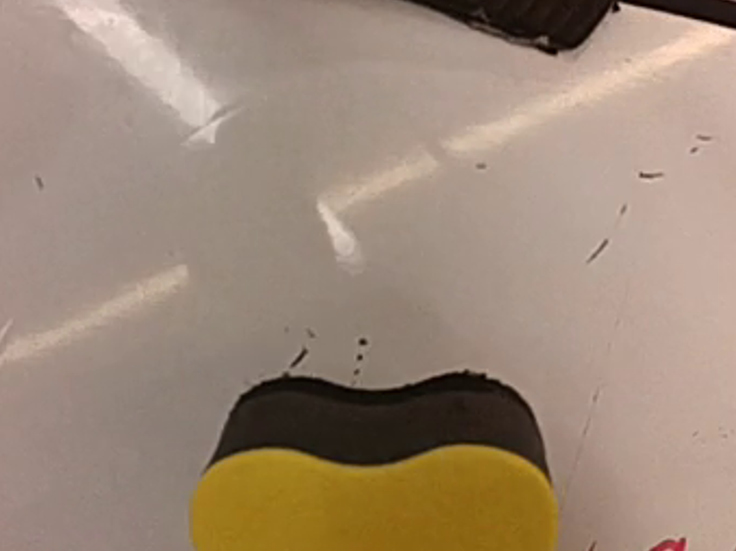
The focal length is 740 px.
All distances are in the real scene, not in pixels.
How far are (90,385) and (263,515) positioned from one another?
6.3 centimetres

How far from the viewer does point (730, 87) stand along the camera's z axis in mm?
127

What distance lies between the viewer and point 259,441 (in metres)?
0.073

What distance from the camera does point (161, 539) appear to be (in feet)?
0.417

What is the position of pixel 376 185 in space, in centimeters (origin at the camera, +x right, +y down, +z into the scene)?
(0.1, -1.5, 12.1)

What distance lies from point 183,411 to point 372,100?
0.061 metres

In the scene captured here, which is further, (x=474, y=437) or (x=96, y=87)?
(x=96, y=87)

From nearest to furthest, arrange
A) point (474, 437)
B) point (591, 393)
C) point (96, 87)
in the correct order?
point (474, 437)
point (96, 87)
point (591, 393)

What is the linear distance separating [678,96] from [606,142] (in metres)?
0.018

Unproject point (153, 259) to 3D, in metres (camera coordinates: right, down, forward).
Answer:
(-0.035, -0.002, 0.118)

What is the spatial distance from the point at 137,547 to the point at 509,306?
3.19 inches

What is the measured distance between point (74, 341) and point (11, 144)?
1.37 inches

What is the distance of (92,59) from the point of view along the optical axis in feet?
0.366

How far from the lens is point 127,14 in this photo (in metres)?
0.111

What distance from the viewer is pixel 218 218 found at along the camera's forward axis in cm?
11.9

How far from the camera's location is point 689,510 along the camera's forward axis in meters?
0.141

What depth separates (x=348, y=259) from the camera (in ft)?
0.402

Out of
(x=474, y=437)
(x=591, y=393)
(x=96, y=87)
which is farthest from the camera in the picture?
(x=591, y=393)

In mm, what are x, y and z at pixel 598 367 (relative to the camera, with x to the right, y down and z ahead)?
(42, 17, 132)

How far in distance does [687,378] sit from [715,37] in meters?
0.066

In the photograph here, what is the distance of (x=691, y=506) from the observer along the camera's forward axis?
0.140 metres

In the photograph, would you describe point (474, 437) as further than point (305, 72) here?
No

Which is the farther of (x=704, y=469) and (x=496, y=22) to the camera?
(x=704, y=469)
